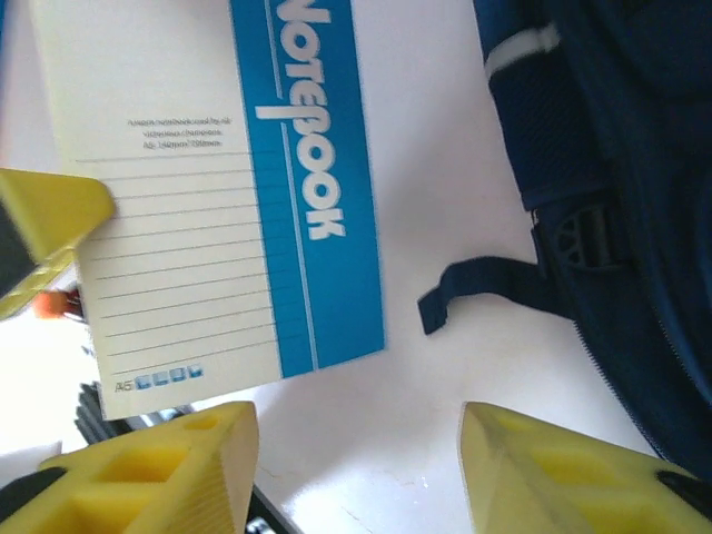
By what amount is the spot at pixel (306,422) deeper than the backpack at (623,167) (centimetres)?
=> About 16.3 cm.
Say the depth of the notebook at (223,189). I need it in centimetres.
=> About 19.4 cm.
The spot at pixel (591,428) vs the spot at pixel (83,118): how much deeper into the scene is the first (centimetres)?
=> About 5.2 cm.
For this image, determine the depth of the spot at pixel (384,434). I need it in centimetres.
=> About 30.1 cm.
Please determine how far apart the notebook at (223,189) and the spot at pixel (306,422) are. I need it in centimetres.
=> About 21.8 cm.
